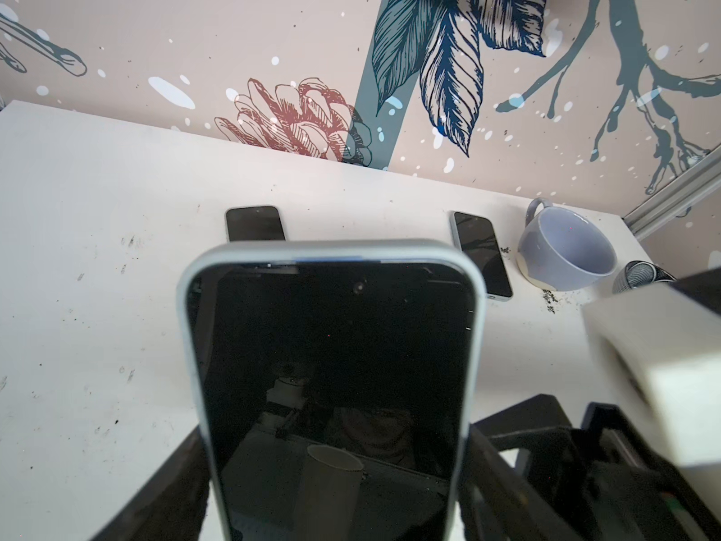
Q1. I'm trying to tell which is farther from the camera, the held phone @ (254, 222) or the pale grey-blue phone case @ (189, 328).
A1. the held phone

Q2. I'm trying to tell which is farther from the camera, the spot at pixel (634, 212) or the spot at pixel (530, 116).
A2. the spot at pixel (634, 212)

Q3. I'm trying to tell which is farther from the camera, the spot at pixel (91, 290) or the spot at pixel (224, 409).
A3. the spot at pixel (91, 290)

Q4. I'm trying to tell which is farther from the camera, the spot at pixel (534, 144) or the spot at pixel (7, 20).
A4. the spot at pixel (534, 144)

